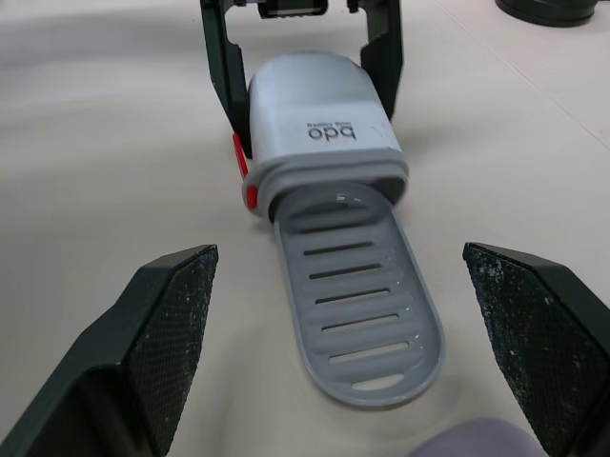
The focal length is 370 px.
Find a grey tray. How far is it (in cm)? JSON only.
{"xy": [372, 342], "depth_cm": 13.0}
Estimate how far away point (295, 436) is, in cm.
11.1
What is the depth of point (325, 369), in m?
0.123
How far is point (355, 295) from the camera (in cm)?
14.2
